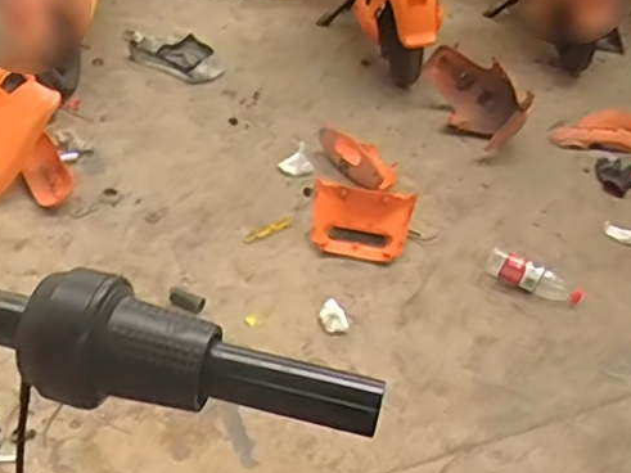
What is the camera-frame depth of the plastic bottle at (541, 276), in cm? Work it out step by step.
Edges: (488, 259), (582, 300)
Actual size across the line of sight ≈ 24.0 cm
Size in the image = sqrt((582 - 488)^2 + (300 - 259)^2) = 103 px
Focal length ≈ 750 px
Depth = focal length * actual size / size in the image = 750 * 24.0 / 103 = 174.8 cm
